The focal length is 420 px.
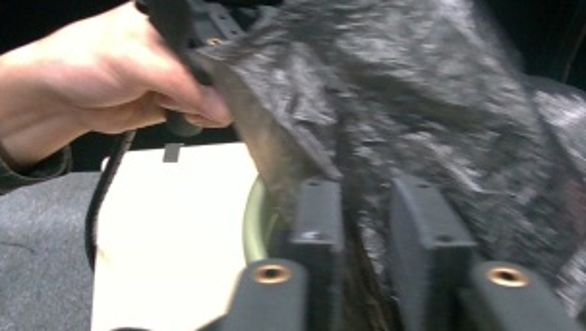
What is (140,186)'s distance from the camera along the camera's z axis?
0.534 metres

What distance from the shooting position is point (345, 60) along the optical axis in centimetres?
14.0

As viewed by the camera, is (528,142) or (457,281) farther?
(528,142)

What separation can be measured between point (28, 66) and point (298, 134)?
6.96 inches

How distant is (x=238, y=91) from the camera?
0.148 meters

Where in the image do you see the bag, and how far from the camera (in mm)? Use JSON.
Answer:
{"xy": [453, 90], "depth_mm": 134}

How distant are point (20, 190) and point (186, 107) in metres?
1.601

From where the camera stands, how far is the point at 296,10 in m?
0.151

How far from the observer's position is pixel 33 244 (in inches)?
52.98

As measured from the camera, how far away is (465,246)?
0.073 meters

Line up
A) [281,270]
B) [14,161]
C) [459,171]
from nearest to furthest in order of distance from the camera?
[281,270]
[459,171]
[14,161]

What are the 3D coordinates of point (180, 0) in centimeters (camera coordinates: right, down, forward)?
(-4.8, -7.1, 18.8)

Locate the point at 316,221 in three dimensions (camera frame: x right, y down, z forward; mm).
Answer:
(5, 11, 83)

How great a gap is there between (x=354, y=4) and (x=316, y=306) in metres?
0.102

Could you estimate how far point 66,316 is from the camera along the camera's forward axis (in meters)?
1.147

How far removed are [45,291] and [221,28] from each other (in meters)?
1.279

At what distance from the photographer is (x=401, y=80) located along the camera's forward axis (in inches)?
5.23

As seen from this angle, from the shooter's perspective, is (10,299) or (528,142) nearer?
(528,142)
